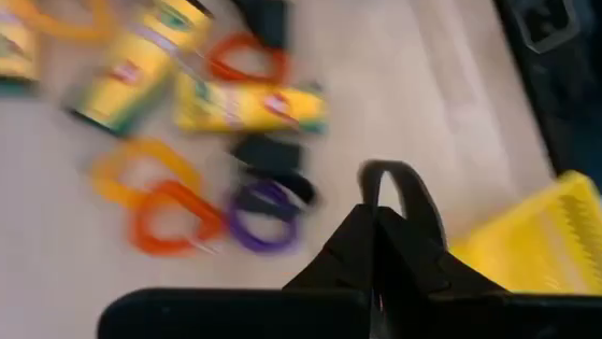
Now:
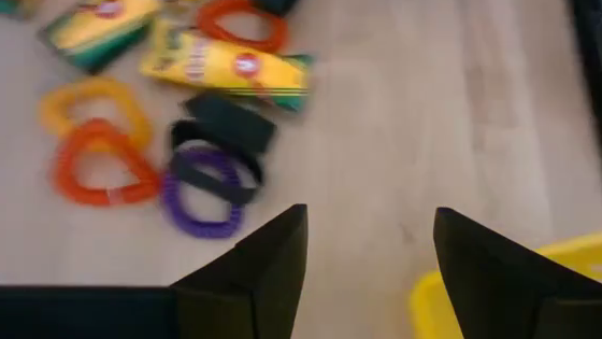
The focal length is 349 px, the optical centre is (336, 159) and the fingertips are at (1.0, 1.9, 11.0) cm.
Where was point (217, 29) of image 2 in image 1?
[228, 71]
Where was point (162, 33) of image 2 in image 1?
[189, 88]
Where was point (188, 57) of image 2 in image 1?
[223, 107]
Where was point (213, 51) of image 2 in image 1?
[242, 96]
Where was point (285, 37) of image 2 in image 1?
[288, 66]
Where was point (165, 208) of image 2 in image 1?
[237, 240]
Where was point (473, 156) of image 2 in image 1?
[451, 135]
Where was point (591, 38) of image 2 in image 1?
[512, 21]
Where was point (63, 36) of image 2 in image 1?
[98, 107]
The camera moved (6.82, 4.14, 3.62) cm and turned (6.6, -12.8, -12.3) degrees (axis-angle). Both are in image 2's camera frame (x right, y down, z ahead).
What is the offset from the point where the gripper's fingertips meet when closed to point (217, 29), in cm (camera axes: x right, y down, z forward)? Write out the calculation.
In image 1: (228, 71)
Lens distortion: small
With the camera's turn undone = (228, 71) rotated by (-6.6, 12.8, 12.3) degrees = (326, 103)
Shift in x = 326 - 217 = 109 px
Pixels from centre = 326 - 336 = -10 px
Depth = (focal length * move right - pixels from centre * move ahead) / shift = (349 * 6.82 - (-10) * 3.62) / 109 = (2380.18 - (-36.2)) / 109 = 2416.38 / 109 = 22.2 cm
Right of the camera = (x - centre x) * depth / focal length = (217 - 336) * 22.2 / 349 = -7.6 cm
Down from the camera = (y - centre y) * depth / focal length = (29 - 159) * 22.2 / 349 = -8.3 cm
Offset = (right, down, depth) - fingertips = (-7.6, -8.3, 22.2) - (1.0, 1.9, 11.0) = (-8.6, -10.2, 11.2) cm
Between the fingers? no
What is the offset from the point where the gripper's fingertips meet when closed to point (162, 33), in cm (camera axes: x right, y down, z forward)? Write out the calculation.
In image 1: (189, 88)
Lens distortion: small
With the camera's turn undone = (189, 88) rotated by (-6.6, 12.8, 12.3) degrees = (288, 113)
Shift in x = 288 - 162 = 126 px
Pixels from centre = 288 - 336 = -48 px
Depth = (focal length * move right - pixels from centre * move ahead) / shift = (349 * 6.82 - (-48) * 3.62) / 126 = (2380.18 - (-173.76)) / 126 = 2553.94 / 126 = 20.3 cm
Right of the camera = (x - centre x) * depth / focal length = (162 - 336) * 20.3 / 349 = -10.1 cm
Down from the camera = (y - centre y) * depth / focal length = (33 - 159) * 20.3 / 349 = -7.3 cm
Offset = (right, down, depth) - fingertips = (-10.1, -7.3, 20.3) - (1.0, 1.9, 11.0) = (-11.1, -9.2, 9.3) cm
Between the fingers? no
